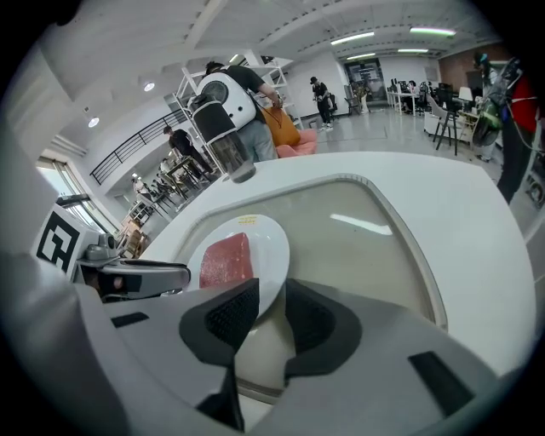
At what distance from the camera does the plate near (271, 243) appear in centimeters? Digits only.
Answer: 14.2
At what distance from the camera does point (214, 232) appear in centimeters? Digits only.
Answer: 19.0
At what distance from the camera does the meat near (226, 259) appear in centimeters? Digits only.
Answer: 13.7
